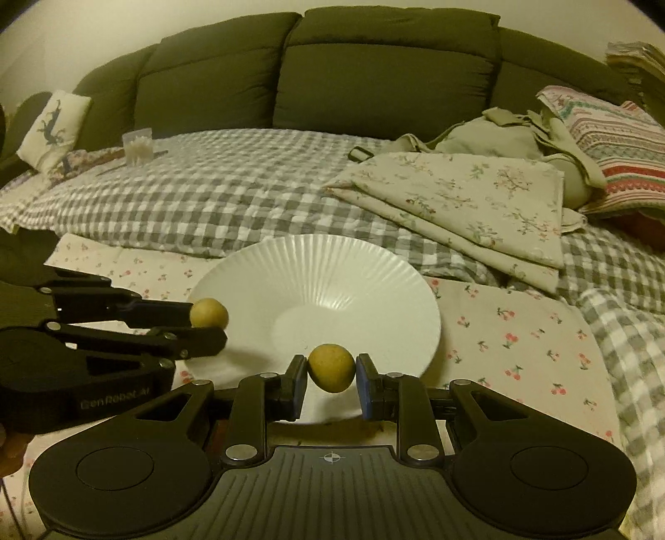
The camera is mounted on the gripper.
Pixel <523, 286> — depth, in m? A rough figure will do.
0.29 m

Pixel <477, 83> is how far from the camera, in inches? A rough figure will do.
23 in

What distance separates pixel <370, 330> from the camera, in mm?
261 mm

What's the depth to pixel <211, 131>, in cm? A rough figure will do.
77 cm

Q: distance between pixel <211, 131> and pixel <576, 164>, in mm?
883 mm

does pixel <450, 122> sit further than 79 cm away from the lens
no

